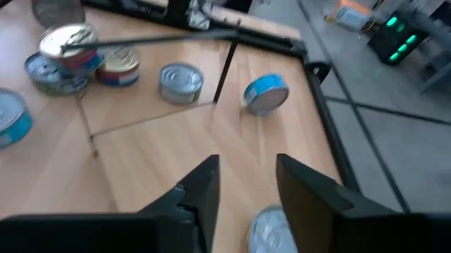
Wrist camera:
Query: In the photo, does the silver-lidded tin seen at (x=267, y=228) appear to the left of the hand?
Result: No
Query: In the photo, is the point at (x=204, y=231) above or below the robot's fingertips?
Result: Below
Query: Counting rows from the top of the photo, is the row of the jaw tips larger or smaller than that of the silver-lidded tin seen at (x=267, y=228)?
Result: Smaller
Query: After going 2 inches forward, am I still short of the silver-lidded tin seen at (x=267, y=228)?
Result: Yes
